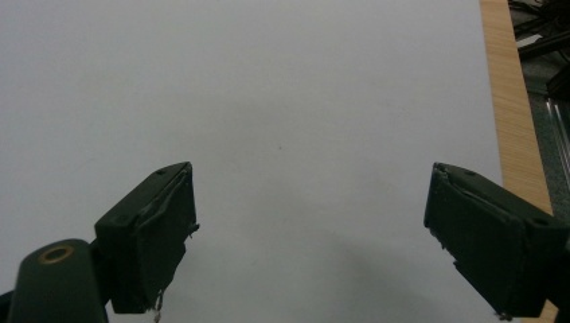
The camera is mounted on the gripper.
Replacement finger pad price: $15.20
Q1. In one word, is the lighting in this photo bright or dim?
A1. Dim

Q2. Which is nearer to the camera, would you say: the surface at <390, 63> or the surface at <180, 220>?
A2. the surface at <180, 220>

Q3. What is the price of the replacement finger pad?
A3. The replacement finger pad costs $15.20.

Q4. Depth of the point @ <511, 101> from the viewer? [cm] Don't use digits.
A4. twenty centimetres

Q5. Is the surface at <147, 65> at less than 40 centimetres from the camera?
A5. yes

Q6. Distance between the point @ <511, 101> and the surface at <229, 146> please
[cm] Don't use digits.
A6. nineteen centimetres

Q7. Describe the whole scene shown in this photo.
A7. Two dark gripper fingers reach in from the lower left and lower right over a plain, pale surface that looks empty. A light wood-coloured strip runs along the right side, and beyond it is a darker area with some dark clutter.

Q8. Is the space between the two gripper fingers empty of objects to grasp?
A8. Yes, it looks empty.

